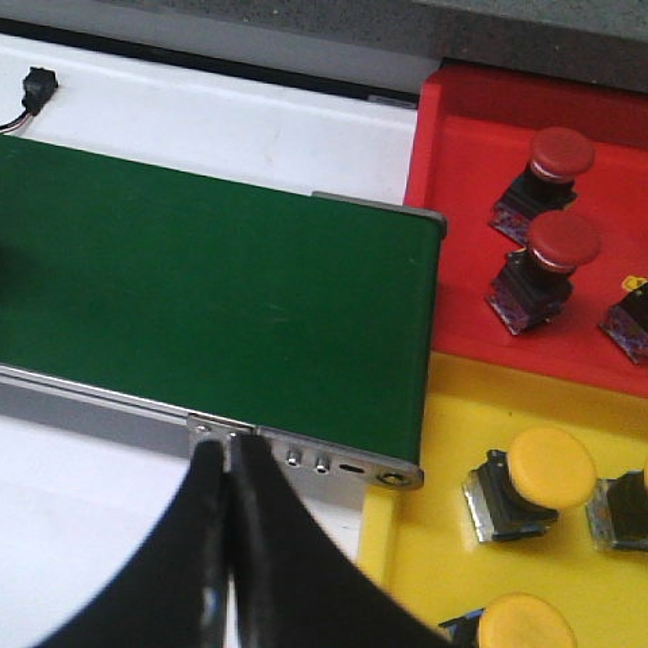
### Does the yellow button at 552,473 measure wider than 0.022 m across?
Yes.

